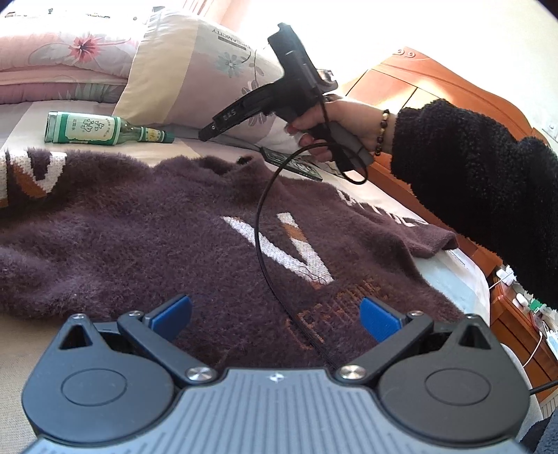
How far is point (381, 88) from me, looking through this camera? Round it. 92 cm
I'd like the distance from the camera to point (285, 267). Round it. 25 cm
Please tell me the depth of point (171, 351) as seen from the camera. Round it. 7 cm
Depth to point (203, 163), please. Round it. 35 cm
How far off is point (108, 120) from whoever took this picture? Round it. 31 cm
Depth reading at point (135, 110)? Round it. 37 cm
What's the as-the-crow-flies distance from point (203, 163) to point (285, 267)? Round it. 20 cm
